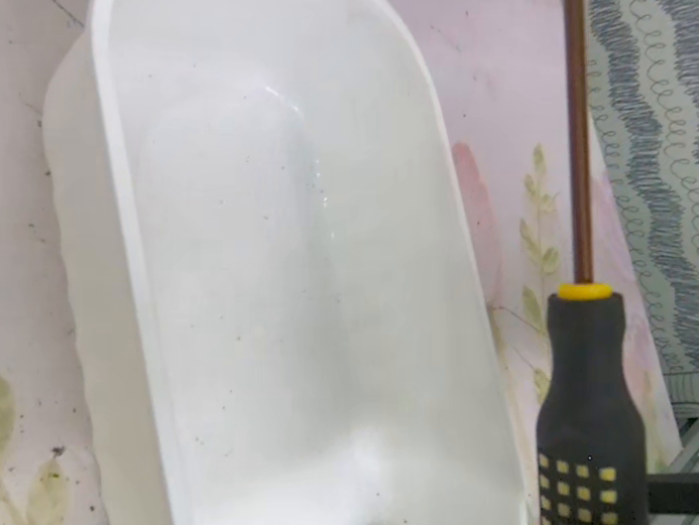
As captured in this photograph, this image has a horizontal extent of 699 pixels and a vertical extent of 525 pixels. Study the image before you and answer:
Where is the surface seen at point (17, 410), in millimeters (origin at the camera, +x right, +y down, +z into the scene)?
(-108, 45, 200)

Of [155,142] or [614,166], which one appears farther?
[614,166]

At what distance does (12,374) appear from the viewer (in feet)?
0.661

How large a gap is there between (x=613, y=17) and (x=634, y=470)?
1.906ft

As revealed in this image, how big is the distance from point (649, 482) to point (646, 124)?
54.1 centimetres

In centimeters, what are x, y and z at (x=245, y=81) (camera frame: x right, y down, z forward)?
(-4.9, -7.6, 29.9)

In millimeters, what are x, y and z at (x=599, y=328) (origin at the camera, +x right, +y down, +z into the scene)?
(64, 17, 189)

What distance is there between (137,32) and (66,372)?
116mm

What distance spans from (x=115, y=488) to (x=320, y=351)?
0.394ft

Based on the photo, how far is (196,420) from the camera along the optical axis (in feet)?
0.807

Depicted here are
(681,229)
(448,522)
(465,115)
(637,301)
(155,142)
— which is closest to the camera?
(155,142)

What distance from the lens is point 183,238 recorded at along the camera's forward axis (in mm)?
258

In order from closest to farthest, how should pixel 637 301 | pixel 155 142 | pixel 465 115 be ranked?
1. pixel 155 142
2. pixel 465 115
3. pixel 637 301

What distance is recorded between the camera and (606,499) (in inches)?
7.37

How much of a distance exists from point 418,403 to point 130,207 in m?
0.180

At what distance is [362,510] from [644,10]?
0.541 meters

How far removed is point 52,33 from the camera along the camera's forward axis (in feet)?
0.776

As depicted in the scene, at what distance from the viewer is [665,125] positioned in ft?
2.178

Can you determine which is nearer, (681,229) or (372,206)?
(372,206)

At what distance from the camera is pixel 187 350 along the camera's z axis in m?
0.249

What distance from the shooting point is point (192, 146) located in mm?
271

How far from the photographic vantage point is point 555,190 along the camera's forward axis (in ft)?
1.738
